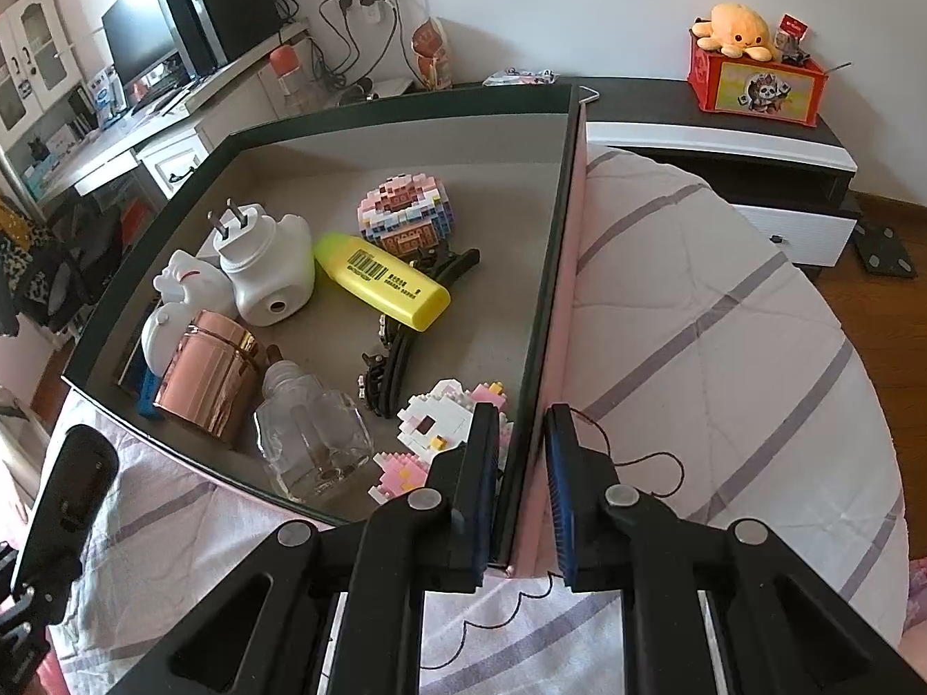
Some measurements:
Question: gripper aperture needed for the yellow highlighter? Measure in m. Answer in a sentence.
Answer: Width-wise, the yellow highlighter comes in at 0.024 metres.

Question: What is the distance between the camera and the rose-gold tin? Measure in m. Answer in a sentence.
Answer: The rose-gold tin lies at roughly 0.147 metres from the camera.

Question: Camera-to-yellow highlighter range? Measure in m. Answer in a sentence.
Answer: Relative to the camera, the yellow highlighter sits at a depth of 0.184 metres.

